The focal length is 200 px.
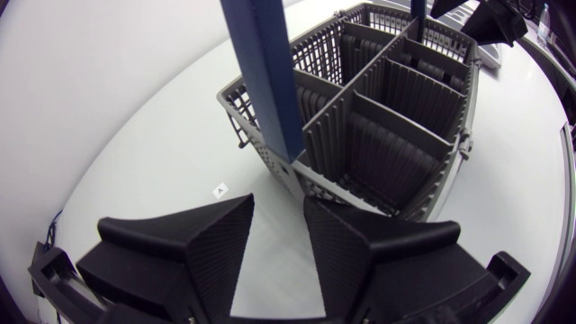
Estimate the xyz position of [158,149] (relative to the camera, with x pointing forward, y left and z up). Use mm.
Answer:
(311, 209, -5)

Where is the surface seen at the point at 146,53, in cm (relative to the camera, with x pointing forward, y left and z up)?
(38.6, 32.8, 22.9)

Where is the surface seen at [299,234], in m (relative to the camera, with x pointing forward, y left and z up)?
(0.184, -0.019, -0.085)

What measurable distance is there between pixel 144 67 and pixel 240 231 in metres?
0.505

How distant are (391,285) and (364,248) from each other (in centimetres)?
1.2

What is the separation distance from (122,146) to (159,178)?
0.635ft

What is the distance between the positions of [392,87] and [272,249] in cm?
18.8

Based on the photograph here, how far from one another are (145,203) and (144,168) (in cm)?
7.1

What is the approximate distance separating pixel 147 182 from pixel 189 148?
9.5cm

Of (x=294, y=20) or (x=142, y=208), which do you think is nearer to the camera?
(x=142, y=208)

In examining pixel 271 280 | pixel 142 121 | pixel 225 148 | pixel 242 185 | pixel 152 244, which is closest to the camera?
pixel 152 244

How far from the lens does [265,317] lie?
14.2cm

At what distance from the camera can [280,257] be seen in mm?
175

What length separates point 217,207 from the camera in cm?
7.8

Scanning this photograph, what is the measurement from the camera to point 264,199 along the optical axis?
21.5 centimetres

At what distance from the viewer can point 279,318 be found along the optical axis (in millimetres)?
139

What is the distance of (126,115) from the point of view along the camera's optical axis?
0.422 metres

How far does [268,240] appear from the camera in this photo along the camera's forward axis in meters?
0.187

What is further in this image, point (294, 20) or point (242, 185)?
point (294, 20)

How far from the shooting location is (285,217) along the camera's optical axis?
0.650 feet

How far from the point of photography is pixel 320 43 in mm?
181

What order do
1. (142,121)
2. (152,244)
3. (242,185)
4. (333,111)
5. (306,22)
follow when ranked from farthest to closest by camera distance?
1. (306,22)
2. (142,121)
3. (242,185)
4. (333,111)
5. (152,244)

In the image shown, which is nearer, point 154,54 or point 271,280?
point 271,280
